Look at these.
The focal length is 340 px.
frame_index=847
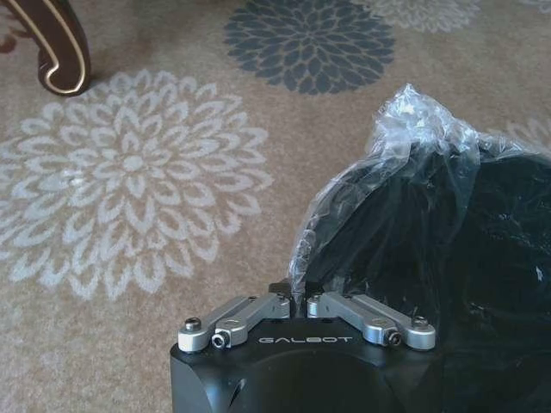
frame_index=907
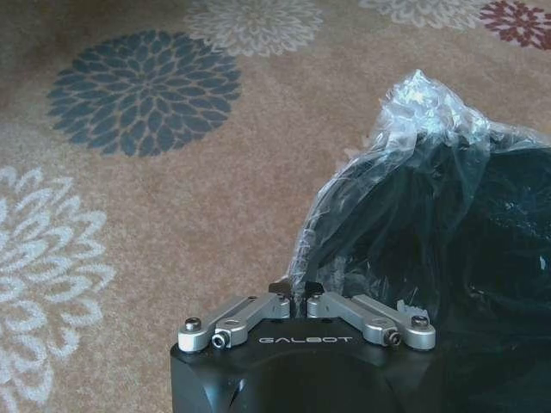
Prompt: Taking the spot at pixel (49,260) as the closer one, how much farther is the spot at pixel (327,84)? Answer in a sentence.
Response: Subtracting the depth of the spot at pixel (49,260) from that of the spot at pixel (327,84) gives 22.0 cm.

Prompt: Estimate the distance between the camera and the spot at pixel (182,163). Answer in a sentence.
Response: Seen from the camera, the spot at pixel (182,163) lies at a depth of 58.7 cm.

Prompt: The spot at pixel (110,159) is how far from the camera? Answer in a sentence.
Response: The spot at pixel (110,159) lies at roughly 58.4 cm from the camera.

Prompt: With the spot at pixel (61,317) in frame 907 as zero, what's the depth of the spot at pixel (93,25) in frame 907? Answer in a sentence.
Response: The depth of the spot at pixel (93,25) in frame 907 exceeds that of the spot at pixel (61,317) in frame 907 by 33.3 cm.

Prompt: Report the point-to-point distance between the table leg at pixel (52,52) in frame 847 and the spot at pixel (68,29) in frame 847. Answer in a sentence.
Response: The spot at pixel (68,29) in frame 847 lies at a distance from the table leg at pixel (52,52) in frame 847 of about 5.0 cm.

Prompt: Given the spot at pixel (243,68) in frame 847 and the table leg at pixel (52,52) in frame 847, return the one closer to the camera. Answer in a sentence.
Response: Measured from the camera, the closer of the spot at pixel (243,68) in frame 847 and the table leg at pixel (52,52) in frame 847 is the table leg at pixel (52,52) in frame 847.

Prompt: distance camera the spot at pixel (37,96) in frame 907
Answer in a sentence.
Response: The distance from the camera to the spot at pixel (37,96) in frame 907 comes out to 65.4 cm.

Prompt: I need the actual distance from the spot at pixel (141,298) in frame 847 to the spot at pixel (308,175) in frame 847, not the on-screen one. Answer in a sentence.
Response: As the crow flies, the spot at pixel (141,298) in frame 847 to the spot at pixel (308,175) in frame 847 is 31.3 cm.

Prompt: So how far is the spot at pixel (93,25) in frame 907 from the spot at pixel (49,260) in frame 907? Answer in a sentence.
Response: distance from the spot at pixel (93,25) in frame 907 to the spot at pixel (49,260) in frame 907 is roughly 59.1 cm

